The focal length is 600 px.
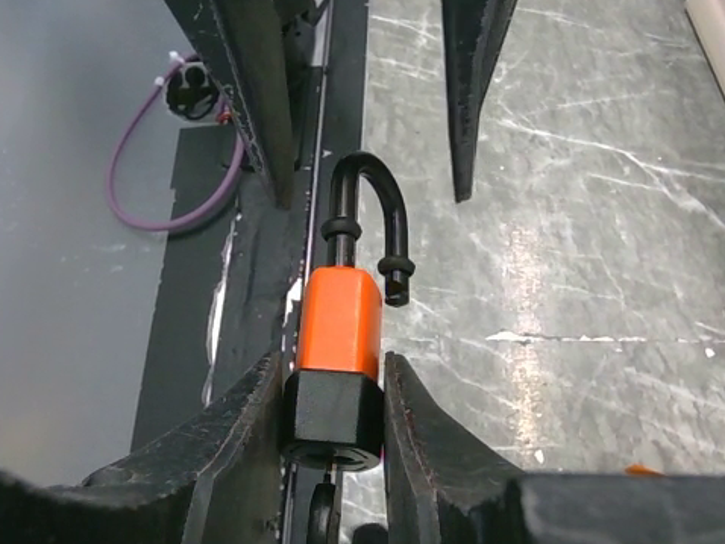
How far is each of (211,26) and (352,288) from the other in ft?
0.259

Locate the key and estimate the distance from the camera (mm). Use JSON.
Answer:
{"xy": [325, 517], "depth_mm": 128}

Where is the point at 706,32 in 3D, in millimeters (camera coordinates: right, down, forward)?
(297, -207, 522)

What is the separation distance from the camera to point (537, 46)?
1.814ft

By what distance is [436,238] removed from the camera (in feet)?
1.572

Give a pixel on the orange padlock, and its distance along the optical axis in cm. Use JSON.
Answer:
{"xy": [343, 335], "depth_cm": 13.1}

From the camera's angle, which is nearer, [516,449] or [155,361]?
[516,449]

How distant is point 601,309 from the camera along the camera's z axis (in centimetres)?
43.9

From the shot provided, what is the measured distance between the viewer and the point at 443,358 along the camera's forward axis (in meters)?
0.436

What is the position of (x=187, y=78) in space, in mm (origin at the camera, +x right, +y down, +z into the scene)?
(-165, -183, 565)

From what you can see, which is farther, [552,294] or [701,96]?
[701,96]

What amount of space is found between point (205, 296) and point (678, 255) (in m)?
0.366

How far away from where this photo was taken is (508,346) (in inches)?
17.12

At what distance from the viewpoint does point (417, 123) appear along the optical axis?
0.530 meters

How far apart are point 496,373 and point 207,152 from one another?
314 millimetres

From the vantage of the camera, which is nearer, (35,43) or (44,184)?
(44,184)

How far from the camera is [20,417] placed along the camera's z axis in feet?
1.468

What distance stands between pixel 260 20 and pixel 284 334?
12.14 inches

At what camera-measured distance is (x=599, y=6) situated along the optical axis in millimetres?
566
